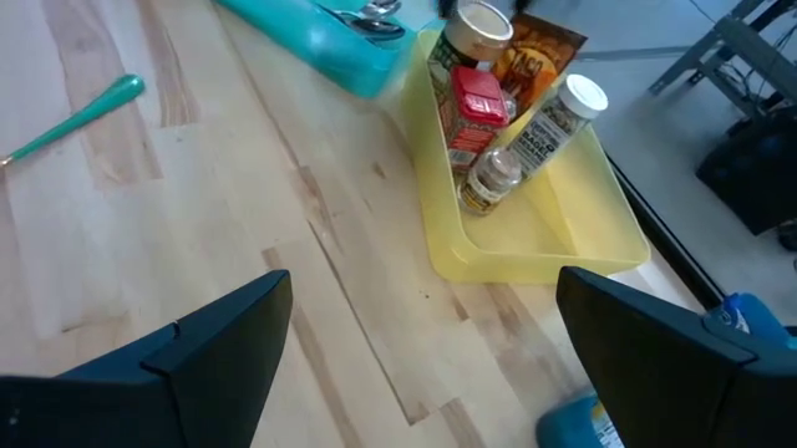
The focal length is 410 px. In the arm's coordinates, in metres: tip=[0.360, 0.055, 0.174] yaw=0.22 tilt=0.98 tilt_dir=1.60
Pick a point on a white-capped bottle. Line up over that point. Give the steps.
White-capped bottle: at (549, 125)
Where the gripper would land: (334, 409)
Offset right in the picture ≈ 0.174 m
Offset up in the picture ≈ 0.249 m
Picture right, in the arm's axes = (cos(yaw), sin(yaw)) = (cos(0.22), sin(0.22)) = (0.976, 0.218)
Picture up, in the arm's axes = (-sin(yaw), cos(yaw)) = (-0.218, 0.976)
Move = offset right × picture right + offset up × picture up = 0.174 × (0.976, 0.218) + 0.249 × (-0.218, 0.976) = (0.116, 0.281) m
Goal = tip + move = (0.360, 0.055) + (0.116, 0.281) = (0.476, 0.336) m
Length of the move = √(0.116² + 0.281²) = 0.304 m
Lined up to begin with (within 0.02 m)? 0.304 ≥ 0.02, so no
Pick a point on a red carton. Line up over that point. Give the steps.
Red carton: at (477, 106)
Where the gripper would land: (334, 409)
Offset right in the picture ≈ 0.088 m
Offset up in the picture ≈ 0.227 m
Picture right, in the arm's axes = (cos(yaw), sin(yaw)) = (cos(0.22), sin(0.22)) = (0.976, 0.218)
Picture up, in the arm's axes = (-sin(yaw), cos(yaw)) = (-0.218, 0.976)
Move = offset right × picture right + offset up × picture up = 0.088 × (0.976, 0.218) + 0.227 × (-0.218, 0.976) = (0.036, 0.241) m
Goal = tip + move = (0.360, 0.055) + (0.036, 0.241) = (0.396, 0.296) m
Length of the move = √(0.036² + 0.241²) = 0.244 m
Lined up to begin with (within 0.02 m)? 0.244 ≥ 0.02, so no
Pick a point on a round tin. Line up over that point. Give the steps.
Round tin: at (477, 30)
Where the gripper would land: (334, 409)
Offset right in the picture ≈ 0.079 m
Offset up in the picture ≈ 0.286 m
Picture right, in the arm's axes = (cos(yaw), sin(yaw)) = (cos(0.22), sin(0.22)) = (0.976, 0.218)
Picture up, in the arm's axes = (-sin(yaw), cos(yaw)) = (-0.218, 0.976)
Move = offset right × picture right + offset up × picture up = 0.079 × (0.976, 0.218) + 0.286 × (-0.218, 0.976) = (0.015, 0.296) m
Goal = tip + move = (0.360, 0.055) + (0.015, 0.296) = (0.375, 0.351) m
Length of the move = √(0.015² + 0.296²) = 0.296 m
Lined up to begin with (within 0.02 m)? 0.296 ≥ 0.02, so no
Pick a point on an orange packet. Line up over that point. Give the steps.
Orange packet: at (538, 52)
Where the gripper would land: (334, 409)
Offset right in the picture ≈ 0.161 m
Offset up in the picture ≈ 0.323 m
Picture right, in the arm's axes = (cos(yaw), sin(yaw)) = (cos(0.22), sin(0.22)) = (0.976, 0.218)
Picture up, in the arm's axes = (-sin(yaw), cos(yaw)) = (-0.218, 0.976)
Move = offset right × picture right + offset up × picture up = 0.161 × (0.976, 0.218) + 0.323 × (-0.218, 0.976) = (0.087, 0.350) m
Goal = tip + move = (0.360, 0.055) + (0.087, 0.350) = (0.447, 0.405) m
Length of the move = √(0.087² + 0.350²) = 0.361 m
Lined up to begin with (within 0.02 m)? 0.361 ≥ 0.02, so no
